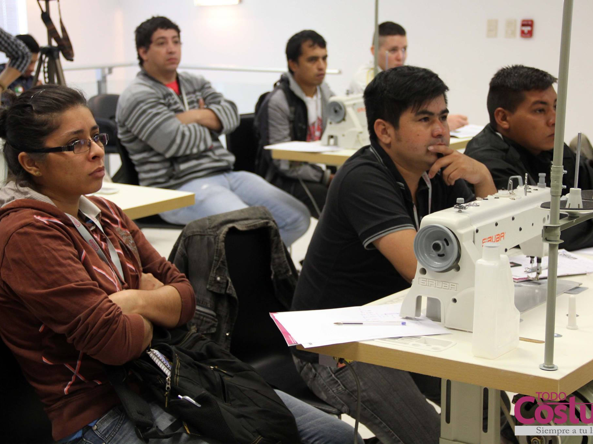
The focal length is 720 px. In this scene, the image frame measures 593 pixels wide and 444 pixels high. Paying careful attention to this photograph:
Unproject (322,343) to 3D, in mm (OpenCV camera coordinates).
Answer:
(46, 219, 1281)

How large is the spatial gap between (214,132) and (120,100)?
477 millimetres

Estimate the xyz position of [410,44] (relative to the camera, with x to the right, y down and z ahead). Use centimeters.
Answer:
(102, -158, 637)

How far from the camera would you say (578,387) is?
1.16 m

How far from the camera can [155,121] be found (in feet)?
10.7

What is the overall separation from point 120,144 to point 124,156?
7cm

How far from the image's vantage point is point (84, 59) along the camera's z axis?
8.61m

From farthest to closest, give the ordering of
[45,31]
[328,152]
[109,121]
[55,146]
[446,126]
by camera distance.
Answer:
[45,31], [109,121], [328,152], [446,126], [55,146]

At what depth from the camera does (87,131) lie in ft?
5.20

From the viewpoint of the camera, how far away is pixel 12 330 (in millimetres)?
1402

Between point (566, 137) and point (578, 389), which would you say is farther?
point (566, 137)

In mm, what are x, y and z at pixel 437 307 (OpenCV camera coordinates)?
(277, 169, 1406)

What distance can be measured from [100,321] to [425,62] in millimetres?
5402

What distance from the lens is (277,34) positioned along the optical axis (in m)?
7.37

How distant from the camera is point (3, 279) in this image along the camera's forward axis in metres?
1.37

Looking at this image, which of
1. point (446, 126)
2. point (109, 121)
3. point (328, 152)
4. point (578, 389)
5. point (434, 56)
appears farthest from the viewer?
point (434, 56)

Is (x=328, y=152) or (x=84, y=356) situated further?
(x=328, y=152)

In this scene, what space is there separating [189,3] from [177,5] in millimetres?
207

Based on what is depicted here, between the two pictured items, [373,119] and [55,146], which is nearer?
[55,146]

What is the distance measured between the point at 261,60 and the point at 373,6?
156cm

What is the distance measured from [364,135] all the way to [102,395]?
97.4 inches

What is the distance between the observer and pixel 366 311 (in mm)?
1477

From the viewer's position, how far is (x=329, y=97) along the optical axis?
168 inches
